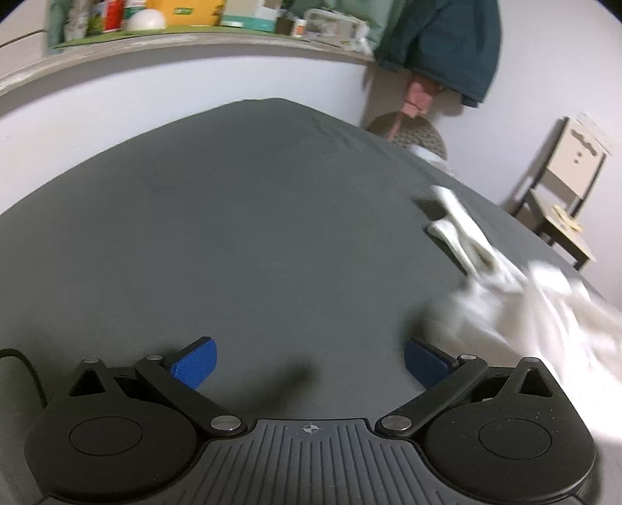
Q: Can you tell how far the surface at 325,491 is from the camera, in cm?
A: It's 4.6 centimetres away.
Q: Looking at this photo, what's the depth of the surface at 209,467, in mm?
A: Roughly 50 millimetres.
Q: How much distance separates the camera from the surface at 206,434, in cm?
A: Roughly 6.2 centimetres.
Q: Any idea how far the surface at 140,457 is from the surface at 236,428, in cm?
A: Roughly 2.4 centimetres.
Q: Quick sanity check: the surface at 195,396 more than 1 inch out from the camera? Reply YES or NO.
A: YES
